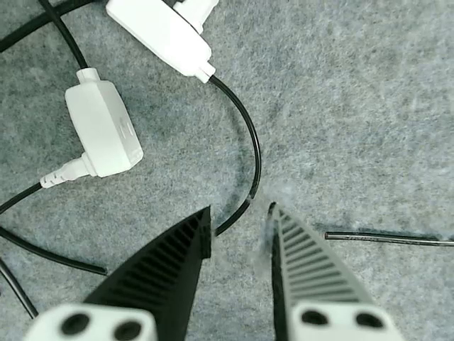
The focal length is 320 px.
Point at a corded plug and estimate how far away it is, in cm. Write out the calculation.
Pixel: (100, 117)
Opposite edges: (76, 86), (93, 175)
Apparent size = √((93 - 76)² + (175 - 86)²) = 91 px
True size ≈ 4.6 cm
Distance from the camera = focal length · true size / apparent size = 320 · 4.6 / 91 = 16.2 cm
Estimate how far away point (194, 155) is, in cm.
19.1
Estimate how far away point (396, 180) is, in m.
0.185
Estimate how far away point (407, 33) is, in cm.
16.1
